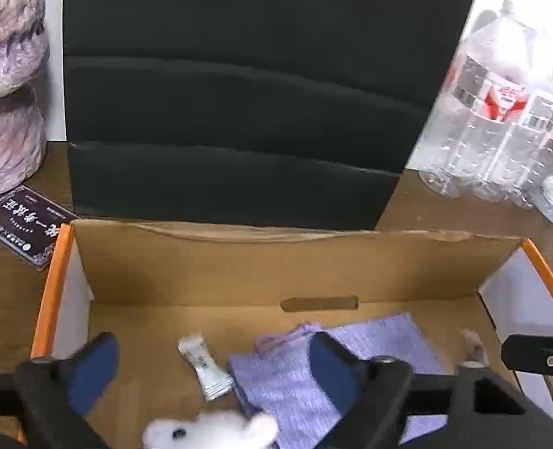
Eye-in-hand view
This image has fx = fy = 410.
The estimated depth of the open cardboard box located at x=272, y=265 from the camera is 9.8 in.
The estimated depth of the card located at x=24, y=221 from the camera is 10.8 in.
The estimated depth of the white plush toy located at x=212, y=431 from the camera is 6.4 in.
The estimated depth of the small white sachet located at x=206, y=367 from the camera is 8.8 in.
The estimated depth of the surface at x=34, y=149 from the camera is 11.9 in.
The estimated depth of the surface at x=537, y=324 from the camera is 10.5 in.
